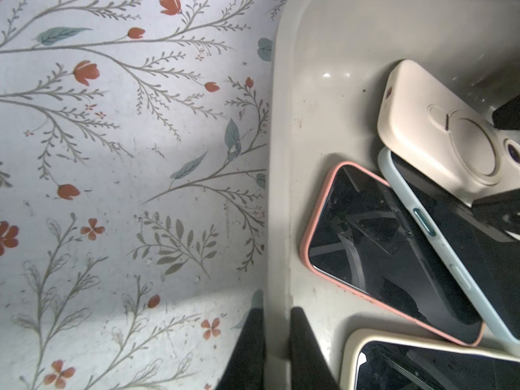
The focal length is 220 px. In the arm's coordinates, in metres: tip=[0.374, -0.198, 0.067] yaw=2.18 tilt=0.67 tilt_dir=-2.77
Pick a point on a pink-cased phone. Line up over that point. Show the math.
Pink-cased phone: at (307, 239)
Going straight down, the gripper lands at: (273, 318)
Offset right in the picture ~ 0.028 m
Offset up in the picture ~ 0.031 m
Picture right, in the arm's axes = (cos(yaw), sin(yaw)) = (cos(2.18), sin(2.18)) = (-0.572, 0.820)
Picture up, in the arm's axes = (-sin(yaw), cos(yaw)) = (-0.820, -0.572)
Move = offset right * picture right + offset up * picture up = 0.028 * (-0.572, 0.820) + 0.031 * (-0.820, -0.572) = (-0.041, 0.005) m
Goal = tip + move = (0.374, -0.198) + (-0.041, 0.005) = (0.333, -0.193) m
Distance to move = sqrt((-0.041)**2 + 0.005**2) = 0.041 m
Lined up to begin with (within 0.02 m)? 0.041 >= 0.02, so no
